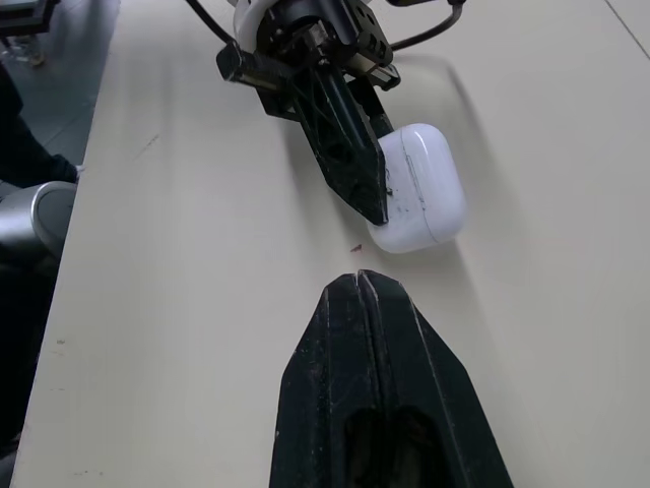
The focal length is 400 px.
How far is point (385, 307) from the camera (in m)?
0.073
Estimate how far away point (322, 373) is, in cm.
6.5
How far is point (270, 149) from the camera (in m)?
0.252
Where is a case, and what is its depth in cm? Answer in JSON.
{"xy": [423, 198], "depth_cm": 16.5}
